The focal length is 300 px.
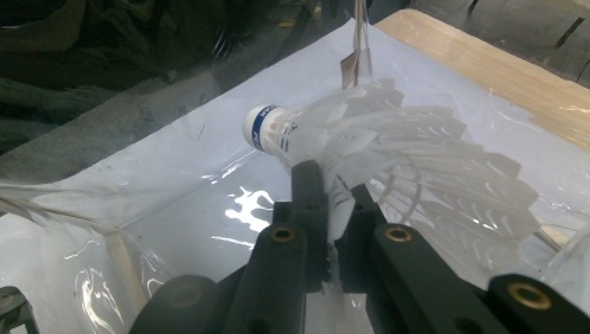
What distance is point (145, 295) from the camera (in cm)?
19.3

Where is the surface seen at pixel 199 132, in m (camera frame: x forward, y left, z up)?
(0.274, 0.085, 0.031)

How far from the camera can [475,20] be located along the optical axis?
58.86 inches

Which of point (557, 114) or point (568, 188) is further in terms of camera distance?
point (557, 114)

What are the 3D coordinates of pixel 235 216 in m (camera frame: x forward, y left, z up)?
(0.227, 0.044, -0.037)

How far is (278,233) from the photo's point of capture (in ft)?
0.233

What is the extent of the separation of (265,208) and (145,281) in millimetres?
94

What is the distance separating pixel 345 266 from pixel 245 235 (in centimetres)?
15.0

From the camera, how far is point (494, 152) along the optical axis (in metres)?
0.243

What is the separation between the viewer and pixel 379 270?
0.211ft

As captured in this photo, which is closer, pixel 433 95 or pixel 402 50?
pixel 433 95

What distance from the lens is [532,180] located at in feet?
0.758

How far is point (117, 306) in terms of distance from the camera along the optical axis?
0.196 metres

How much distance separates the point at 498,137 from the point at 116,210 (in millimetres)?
319

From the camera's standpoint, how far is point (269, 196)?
23.3 centimetres

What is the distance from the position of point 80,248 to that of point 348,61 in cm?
24.9

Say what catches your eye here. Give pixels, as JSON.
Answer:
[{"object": "shuttlecock", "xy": [376, 142]}]

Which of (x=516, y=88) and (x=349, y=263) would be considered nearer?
(x=349, y=263)
